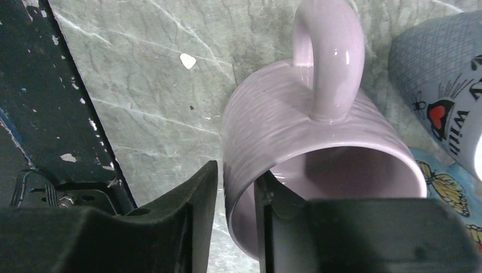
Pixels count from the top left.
Q: Tell me which way, left or right, the TCP should go for the lilac mug located at 307,130. Reply in plain English.
A: For the lilac mug located at 307,130, it's right.
